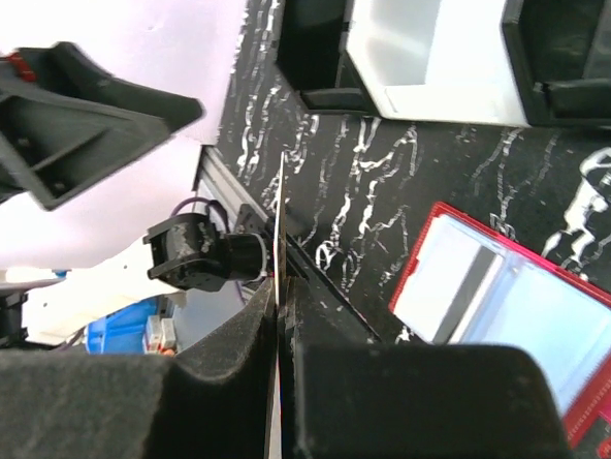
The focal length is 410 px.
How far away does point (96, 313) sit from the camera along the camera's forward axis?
1.621ft

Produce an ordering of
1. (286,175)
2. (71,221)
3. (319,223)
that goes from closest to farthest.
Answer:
(319,223), (286,175), (71,221)

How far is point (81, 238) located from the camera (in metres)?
0.742

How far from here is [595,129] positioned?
23.3 cm

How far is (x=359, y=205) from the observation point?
40.0 centimetres

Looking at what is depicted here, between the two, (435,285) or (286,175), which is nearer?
(435,285)

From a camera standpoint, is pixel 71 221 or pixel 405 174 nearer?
pixel 405 174

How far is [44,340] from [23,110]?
0.379 m

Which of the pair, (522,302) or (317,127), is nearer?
(522,302)

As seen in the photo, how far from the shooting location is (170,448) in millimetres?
36

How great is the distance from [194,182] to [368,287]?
0.511 meters

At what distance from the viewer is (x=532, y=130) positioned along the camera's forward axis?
0.263 m

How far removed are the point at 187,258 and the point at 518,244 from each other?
0.327 metres

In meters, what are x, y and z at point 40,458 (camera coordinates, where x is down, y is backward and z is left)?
(0.016, -0.028, 0.019)

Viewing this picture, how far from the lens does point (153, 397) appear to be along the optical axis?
0.103 ft

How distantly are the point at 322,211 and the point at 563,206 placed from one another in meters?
0.247

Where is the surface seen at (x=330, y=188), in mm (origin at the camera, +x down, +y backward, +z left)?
(-44, -439, -27)

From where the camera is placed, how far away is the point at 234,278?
51.5cm

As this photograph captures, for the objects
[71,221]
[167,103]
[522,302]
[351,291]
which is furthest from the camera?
[71,221]

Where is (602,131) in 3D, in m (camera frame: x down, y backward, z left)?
(-0.055, -0.230, -0.169)

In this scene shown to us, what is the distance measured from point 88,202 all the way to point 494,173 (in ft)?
2.218

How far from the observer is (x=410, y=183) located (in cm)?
34.7

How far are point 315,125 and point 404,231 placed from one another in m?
0.182
